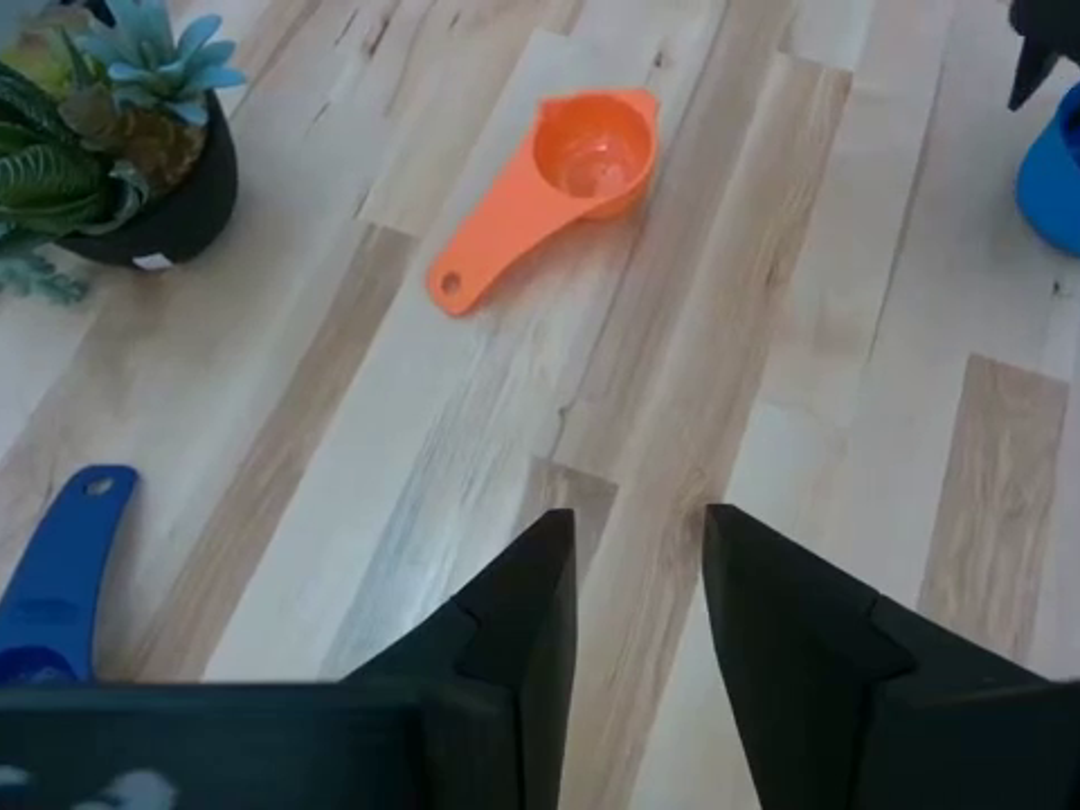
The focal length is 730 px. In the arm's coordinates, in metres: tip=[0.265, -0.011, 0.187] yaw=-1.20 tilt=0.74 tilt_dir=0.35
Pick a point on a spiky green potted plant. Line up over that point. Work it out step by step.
Spiky green potted plant: at (86, 167)
Spot straight below the gripper: (590, 647)
Gap right in the picture ≈ -0.199 m
Gap up in the picture ≈ 0.173 m
Picture right, in the arm's axes = (cos(yaw), sin(yaw)) = (cos(-1.20), sin(-1.20)) = (0.362, -0.932)
Picture up, in the arm's axes = (-sin(yaw), cos(yaw)) = (0.932, 0.362)
Move = gap right × picture right + gap up × picture up = -0.199 × (0.362, -0.932) + 0.173 × (0.932, 0.362) = (0.089, 0.248) m
New position = tip + move = (0.265, -0.011) + (0.089, 0.248) = (0.354, 0.237) m
Distance to move = √(0.089² + 0.248²) = 0.263 m
Lined up before moving (within 0.02 m)? 0.263 ≥ 0.02, so no
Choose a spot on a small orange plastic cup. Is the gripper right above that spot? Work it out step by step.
Small orange plastic cup: at (577, 169)
Spot straight below the gripper: (590, 647)
Gap right in the picture ≈ -0.006 m
Gap up in the picture ≈ 0.229 m
Picture right, in the arm's axes = (cos(yaw), sin(yaw)) = (cos(-1.20), sin(-1.20)) = (0.362, -0.932)
Picture up, in the arm's axes = (-sin(yaw), cos(yaw)) = (0.932, 0.362)
Move = gap right × picture right + gap up × picture up = -0.006 × (0.362, -0.932) + 0.229 × (0.932, 0.362) = (0.211, 0.088) m
New position = tip + move = (0.265, -0.011) + (0.211, 0.088) = (0.476, 0.077) m
Distance to move = √(0.211² + 0.088²) = 0.229 m
Lined up (within 0.02 m)? 0.229 ≥ 0.02, so no
